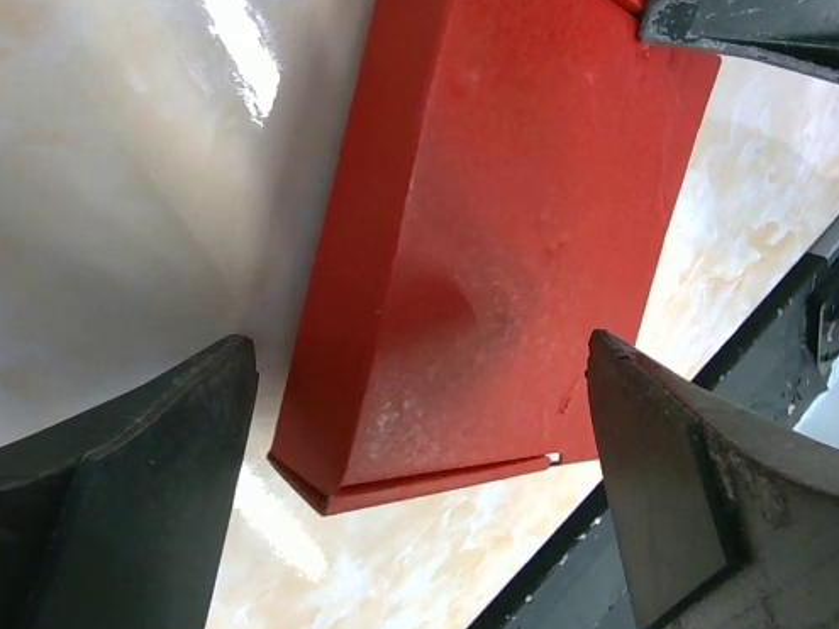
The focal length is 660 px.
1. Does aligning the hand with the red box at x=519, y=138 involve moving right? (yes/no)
Yes
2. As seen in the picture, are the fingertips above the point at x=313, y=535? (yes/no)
Yes.
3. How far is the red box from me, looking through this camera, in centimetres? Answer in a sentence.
In camera coordinates, the red box has a depth of 14.3 centimeters.
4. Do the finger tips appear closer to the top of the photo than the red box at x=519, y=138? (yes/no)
No.
